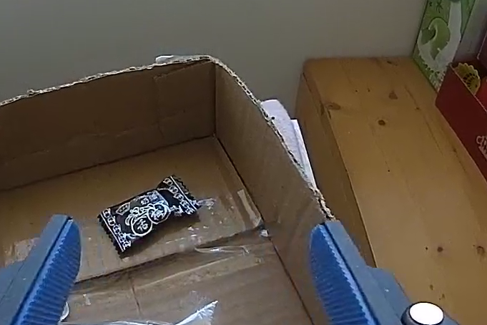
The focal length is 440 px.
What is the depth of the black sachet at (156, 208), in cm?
24.4
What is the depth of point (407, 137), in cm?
62.0
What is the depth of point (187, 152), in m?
0.277
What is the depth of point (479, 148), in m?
0.556
